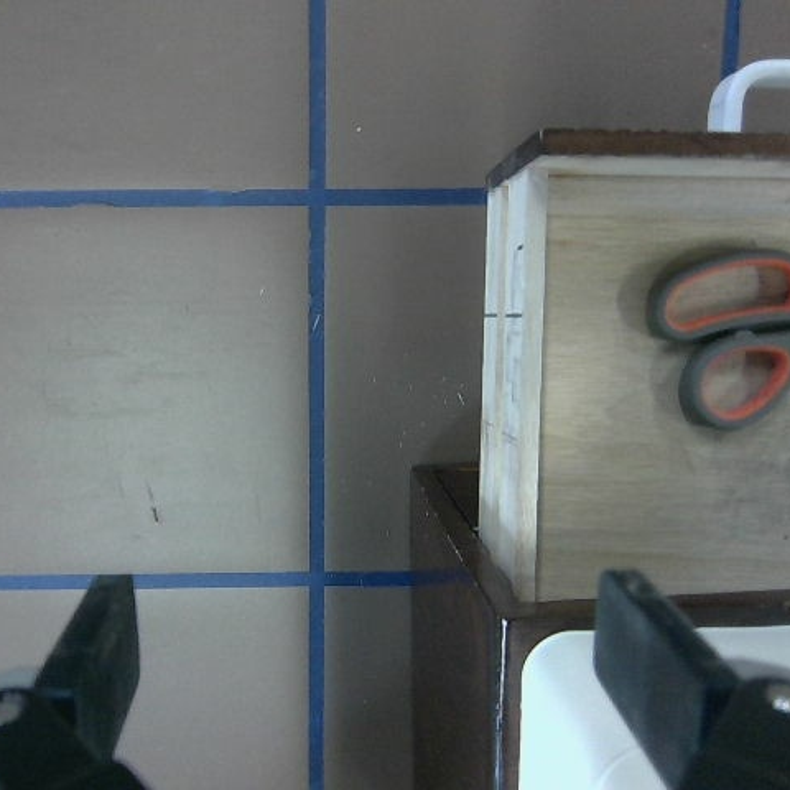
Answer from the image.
<question>How far left/right, up/down and in/out from the fingertips is the scissors? Give it in cm. Just the number. Positive means right and down and forward.</question>
<answer>(17.8, -4.0, 19.4)</answer>
